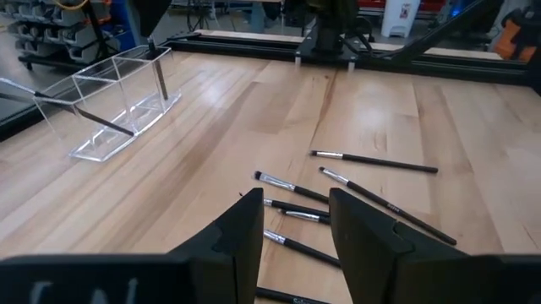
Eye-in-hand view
Is pixel (283, 251) nearer the camera than pixel (438, 119) is? Write 1 for yes and 0 for no.
1
What distance is pixel (403, 259) from the camera at? [centimeters]
5.7
Pixel (17, 55) is how far from the camera? [centimeters]
281.5
How much larger is the depth of pixel (365, 46) than that of pixel (434, 230)? [centimeters]
30.5
Give me the depth of pixel (192, 62). [centimeters]
56.8
